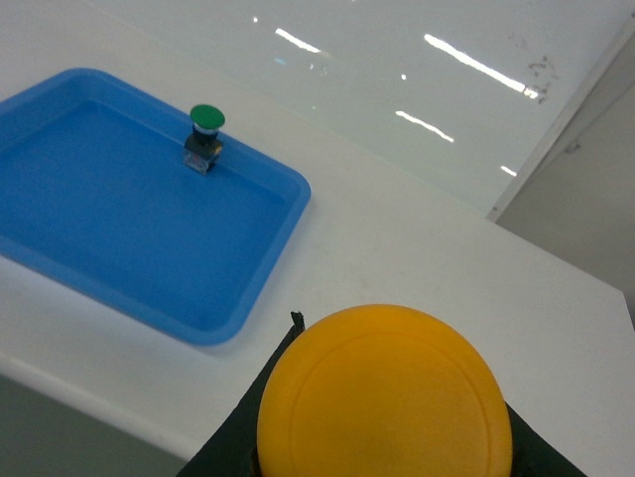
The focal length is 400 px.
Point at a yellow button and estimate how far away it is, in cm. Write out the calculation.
Location: (386, 398)
Edge pixels: (264, 391), (500, 391)
Apparent size = 500 - 264 = 236 px
Actual size ~ 3.9 cm
Distance = focal length * actual size / apparent size = 400 * 3.9 / 236 = 6.6 cm
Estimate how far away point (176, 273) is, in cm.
39.0
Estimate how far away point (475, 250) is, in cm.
59.8
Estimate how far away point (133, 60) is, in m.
0.571
